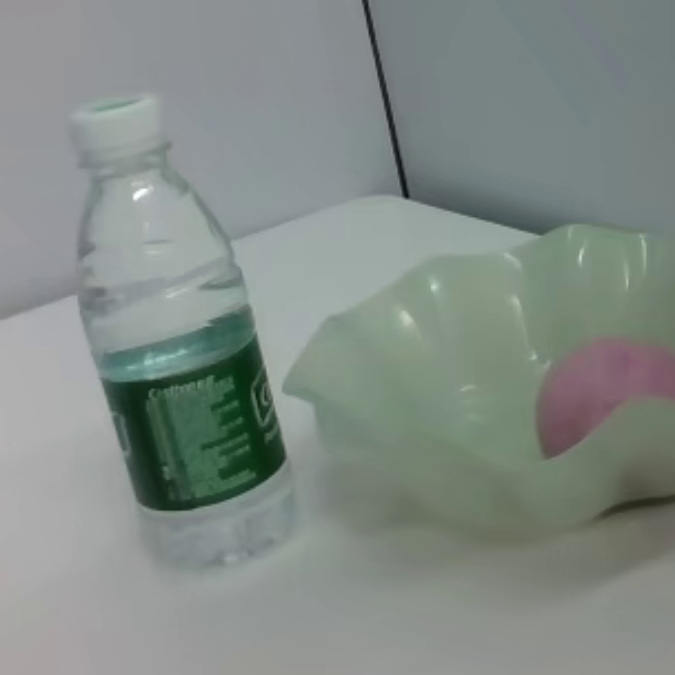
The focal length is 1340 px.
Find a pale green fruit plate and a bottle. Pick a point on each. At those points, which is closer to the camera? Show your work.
Pale green fruit plate: at (418, 383), depth ≈ 58.5 cm
Bottle: at (167, 318), depth ≈ 48.3 cm
Compare the depths: 48.3 < 58.5
Closer: bottle
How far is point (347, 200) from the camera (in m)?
0.980
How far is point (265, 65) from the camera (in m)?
0.928
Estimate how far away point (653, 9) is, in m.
0.685
